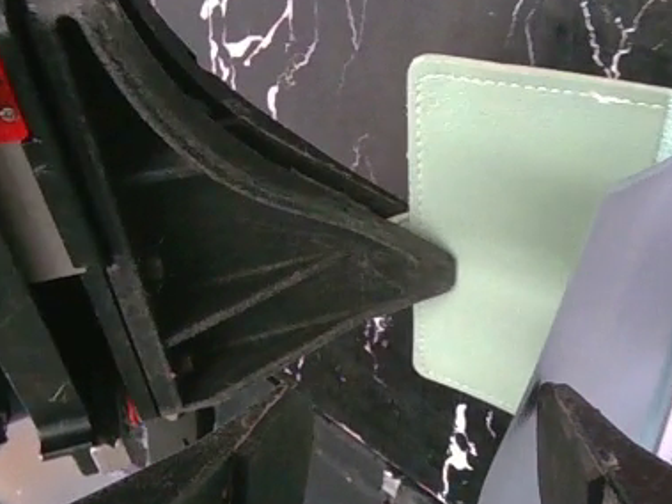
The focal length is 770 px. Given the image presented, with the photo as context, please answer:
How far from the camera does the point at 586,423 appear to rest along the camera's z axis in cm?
10.9

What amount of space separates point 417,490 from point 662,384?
0.131 meters

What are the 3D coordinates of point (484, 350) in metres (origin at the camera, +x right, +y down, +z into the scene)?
(0.044, 0.029, 0.222)

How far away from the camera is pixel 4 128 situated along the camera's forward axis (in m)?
0.129

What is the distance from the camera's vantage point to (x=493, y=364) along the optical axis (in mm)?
223

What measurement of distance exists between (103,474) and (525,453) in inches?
16.13

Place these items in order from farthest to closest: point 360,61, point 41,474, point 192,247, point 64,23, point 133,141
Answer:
point 41,474 → point 360,61 → point 192,247 → point 133,141 → point 64,23

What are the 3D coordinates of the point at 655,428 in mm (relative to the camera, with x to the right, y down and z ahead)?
(79, 44, 180)

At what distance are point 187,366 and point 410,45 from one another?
0.363ft

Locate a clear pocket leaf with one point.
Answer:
(594, 320)

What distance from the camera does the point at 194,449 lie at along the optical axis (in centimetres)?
10.5

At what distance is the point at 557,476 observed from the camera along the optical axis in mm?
108

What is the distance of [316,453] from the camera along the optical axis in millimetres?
325

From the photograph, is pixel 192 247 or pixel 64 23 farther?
pixel 192 247

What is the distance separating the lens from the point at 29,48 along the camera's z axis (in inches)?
4.97

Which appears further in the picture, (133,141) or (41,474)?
(41,474)

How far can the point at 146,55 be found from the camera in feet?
0.476

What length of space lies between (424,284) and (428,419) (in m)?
0.078
